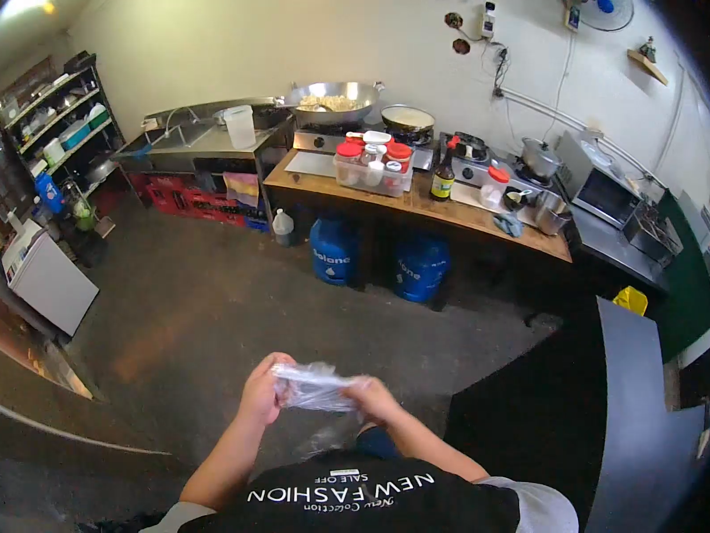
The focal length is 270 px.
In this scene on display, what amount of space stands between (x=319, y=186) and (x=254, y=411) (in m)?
1.002

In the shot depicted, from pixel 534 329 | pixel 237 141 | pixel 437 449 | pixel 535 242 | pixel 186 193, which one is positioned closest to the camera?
pixel 437 449

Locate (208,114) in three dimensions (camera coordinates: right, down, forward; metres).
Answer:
(-1.169, -1.277, 1.758)

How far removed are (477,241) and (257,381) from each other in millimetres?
1342

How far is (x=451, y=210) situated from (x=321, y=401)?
955 millimetres

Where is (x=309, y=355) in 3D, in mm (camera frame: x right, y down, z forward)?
(-258, 509, 1491)

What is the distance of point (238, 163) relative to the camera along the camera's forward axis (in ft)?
5.046

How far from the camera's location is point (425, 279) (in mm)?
1488

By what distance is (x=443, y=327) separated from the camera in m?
1.439

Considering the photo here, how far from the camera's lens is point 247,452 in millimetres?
313

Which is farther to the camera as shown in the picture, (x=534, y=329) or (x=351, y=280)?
(x=351, y=280)

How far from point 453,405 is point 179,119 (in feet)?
9.953

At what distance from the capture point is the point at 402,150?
1060 mm

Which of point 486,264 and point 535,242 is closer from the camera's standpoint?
point 535,242

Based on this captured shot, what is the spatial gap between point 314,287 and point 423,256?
719 millimetres

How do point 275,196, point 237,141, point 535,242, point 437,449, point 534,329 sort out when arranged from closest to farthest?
point 437,449 → point 535,242 → point 534,329 → point 237,141 → point 275,196

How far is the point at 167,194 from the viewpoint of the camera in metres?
1.988

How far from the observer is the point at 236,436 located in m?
0.313

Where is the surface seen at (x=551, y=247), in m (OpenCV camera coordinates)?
(0.889, -0.090, 0.989)

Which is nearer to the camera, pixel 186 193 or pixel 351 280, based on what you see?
pixel 351 280

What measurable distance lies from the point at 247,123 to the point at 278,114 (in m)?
0.300

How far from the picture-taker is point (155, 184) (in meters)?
1.914

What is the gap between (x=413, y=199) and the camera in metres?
1.135
